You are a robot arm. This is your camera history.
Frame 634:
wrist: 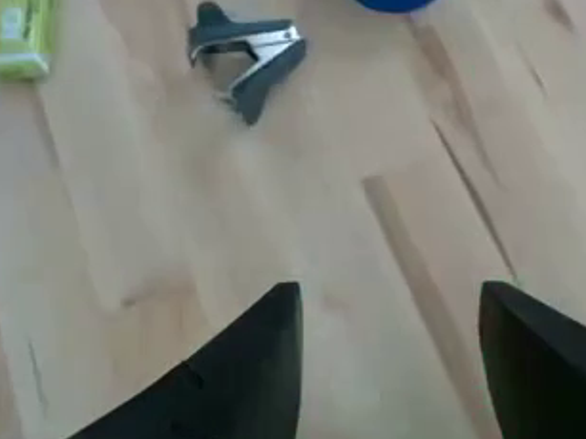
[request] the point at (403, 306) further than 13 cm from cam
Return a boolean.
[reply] True
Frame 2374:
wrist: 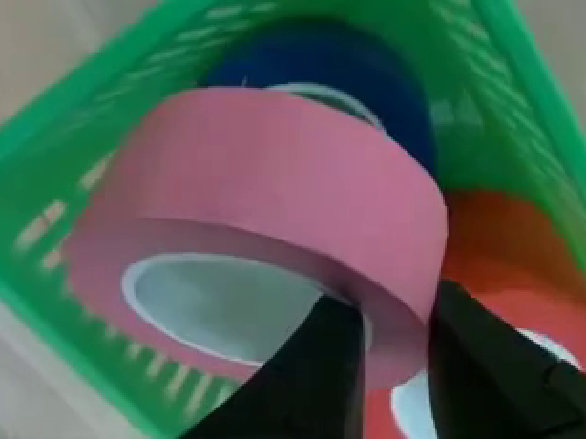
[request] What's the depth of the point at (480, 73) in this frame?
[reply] 15.0 cm
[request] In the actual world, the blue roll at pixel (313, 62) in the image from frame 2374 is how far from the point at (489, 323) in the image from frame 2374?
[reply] 8.1 cm
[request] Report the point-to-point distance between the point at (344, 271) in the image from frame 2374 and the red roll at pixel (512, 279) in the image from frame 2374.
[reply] 7.3 cm
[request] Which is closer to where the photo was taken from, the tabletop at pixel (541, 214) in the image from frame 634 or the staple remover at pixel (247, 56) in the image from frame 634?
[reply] The tabletop
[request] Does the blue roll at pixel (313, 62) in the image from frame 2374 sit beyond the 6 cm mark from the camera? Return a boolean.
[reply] True
